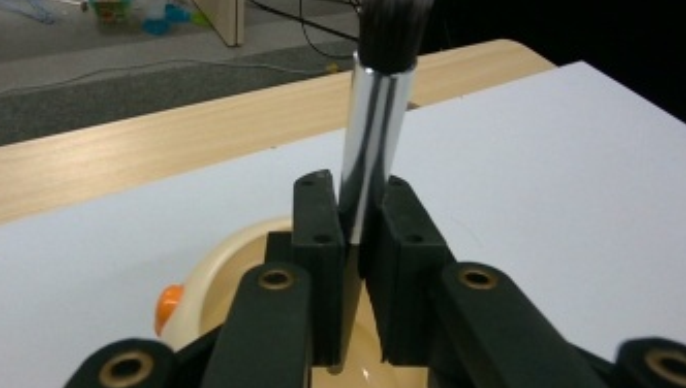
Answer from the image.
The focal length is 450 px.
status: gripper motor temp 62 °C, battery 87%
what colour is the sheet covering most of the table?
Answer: The sheet is white.
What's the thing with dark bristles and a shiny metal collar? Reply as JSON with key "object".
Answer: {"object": "brush"}
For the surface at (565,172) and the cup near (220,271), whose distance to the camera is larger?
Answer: In terms of distance to the camera, between the surface at (565,172) and the cup near (220,271) the larger belongs to the surface at (565,172).
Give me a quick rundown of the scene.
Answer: A black two-finger gripper is holding a brush upright above a cream-coloured bowl-like container. The container sits on a white surface over a light wood table. Behind the table there's a grey floor with cables and some colourful clutter.
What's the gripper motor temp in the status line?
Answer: The gripper motor temp is 62 °C.
